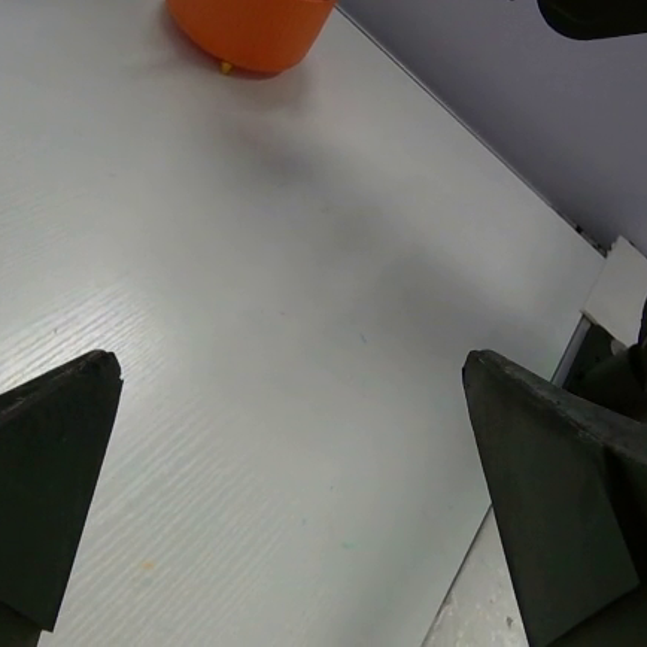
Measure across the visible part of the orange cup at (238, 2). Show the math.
True size ≈ 14.8 cm
Endpoints: (166, 2), (336, 2)
Size in the image = 336 - 166 = 170 px
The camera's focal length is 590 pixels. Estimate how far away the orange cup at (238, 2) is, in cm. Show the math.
Distance = focal length * true size / size in the image = 590 * 14.8 / 170 = 51.4 cm
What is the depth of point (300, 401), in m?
0.373
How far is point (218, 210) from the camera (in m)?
0.431
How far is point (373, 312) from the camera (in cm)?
44.7
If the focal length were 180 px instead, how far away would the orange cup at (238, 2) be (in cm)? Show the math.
Distance = focal length * true size / size in the image = 180 * 14.8 / 170 = 15.7 cm
